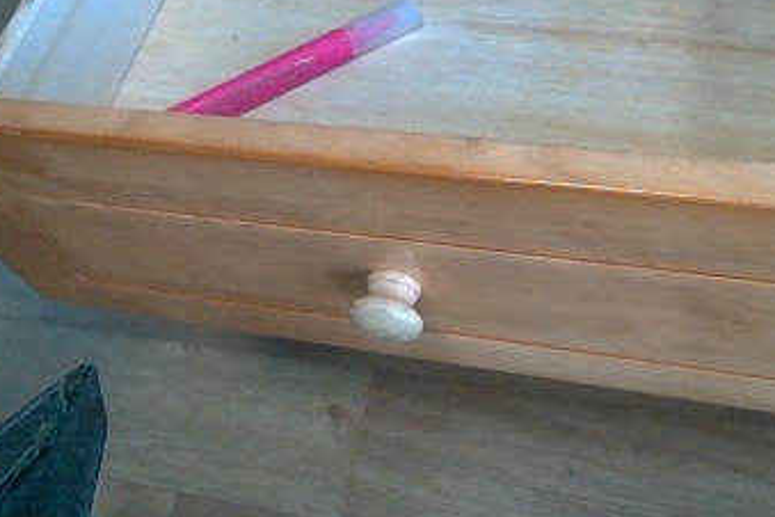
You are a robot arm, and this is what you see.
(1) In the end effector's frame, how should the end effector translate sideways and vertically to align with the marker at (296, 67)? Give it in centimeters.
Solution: 5.1 to the left, then 9.2 down
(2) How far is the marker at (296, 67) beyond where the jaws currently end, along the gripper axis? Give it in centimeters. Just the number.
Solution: 31.2
